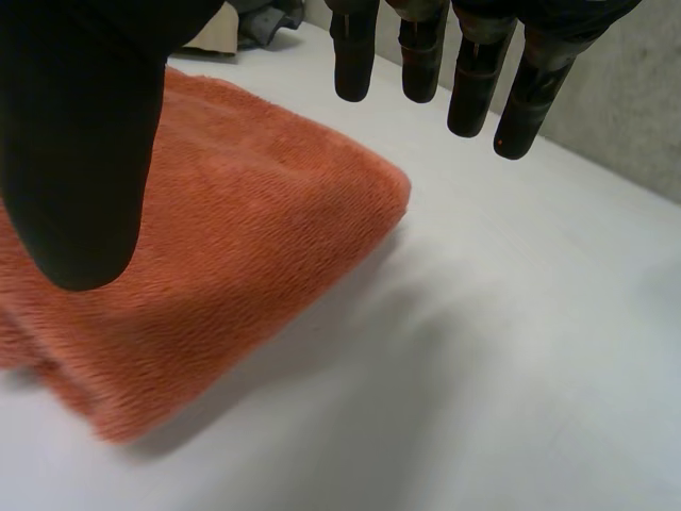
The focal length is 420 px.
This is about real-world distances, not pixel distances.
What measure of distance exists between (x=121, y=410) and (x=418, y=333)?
0.137 m

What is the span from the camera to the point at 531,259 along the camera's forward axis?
12.31 inches

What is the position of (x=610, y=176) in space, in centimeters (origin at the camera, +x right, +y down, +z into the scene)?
(39.6, -11.0, 60.2)

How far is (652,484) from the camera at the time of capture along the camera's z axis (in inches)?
7.03

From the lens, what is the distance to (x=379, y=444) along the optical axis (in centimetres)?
16.2

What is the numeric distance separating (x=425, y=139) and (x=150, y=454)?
415mm

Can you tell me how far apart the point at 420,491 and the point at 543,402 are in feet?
0.276

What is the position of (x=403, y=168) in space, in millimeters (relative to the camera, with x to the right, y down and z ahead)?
(61, -76, 383)

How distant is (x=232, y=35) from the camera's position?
485 mm

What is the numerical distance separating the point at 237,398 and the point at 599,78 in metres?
0.691

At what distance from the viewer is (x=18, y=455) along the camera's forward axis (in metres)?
0.130

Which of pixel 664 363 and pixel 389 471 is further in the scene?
pixel 664 363

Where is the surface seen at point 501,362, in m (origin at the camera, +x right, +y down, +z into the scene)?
(0.084, 0.057, 0.214)

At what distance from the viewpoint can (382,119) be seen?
48.3 centimetres

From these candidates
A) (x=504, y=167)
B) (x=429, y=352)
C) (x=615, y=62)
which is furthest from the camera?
(x=615, y=62)

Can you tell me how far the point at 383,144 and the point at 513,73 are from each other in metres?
0.410

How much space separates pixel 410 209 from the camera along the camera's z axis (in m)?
0.322

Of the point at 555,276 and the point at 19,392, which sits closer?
the point at 19,392

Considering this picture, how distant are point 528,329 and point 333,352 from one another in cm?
12.4

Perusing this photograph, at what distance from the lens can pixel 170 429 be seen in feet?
0.485

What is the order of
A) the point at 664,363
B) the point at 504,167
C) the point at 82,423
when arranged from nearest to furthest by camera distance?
the point at 82,423
the point at 664,363
the point at 504,167

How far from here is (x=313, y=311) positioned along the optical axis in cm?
20.8

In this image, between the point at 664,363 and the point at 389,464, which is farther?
the point at 664,363
